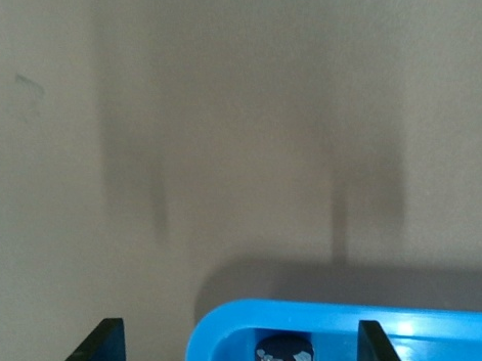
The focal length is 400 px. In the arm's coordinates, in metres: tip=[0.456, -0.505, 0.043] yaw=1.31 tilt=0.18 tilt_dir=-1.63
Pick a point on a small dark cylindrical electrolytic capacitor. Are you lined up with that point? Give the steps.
Small dark cylindrical electrolytic capacitor: pixel (285, 356)
Spot straight below the gripper: (251, 320)
Gap right in the image ≈ 0.015 m
Gap up in the image ≈ -0.019 m
Image right, in the arm's axes = (cos(yaw), sin(yaw)) = (cos(1.31), sin(1.31)) = (0.258, 0.966)
Image up, in the arm's axes = (-sin(yaw), cos(yaw)) = (-0.966, 0.258)
Move = gap right * image right + gap up * image up = 0.015 * (0.258, 0.966) + (-0.019) * (-0.966, 0.258) = (0.022, 0.010) m
New position = tip + move = (0.456, -0.505) + (0.022, 0.010) = (0.478, -0.495) m
Distance to move = sqrt(0.022^2 + 0.010^2) = 0.024 m
Lined up (within 0.02 m)? 0.024 >= 0.02, so no
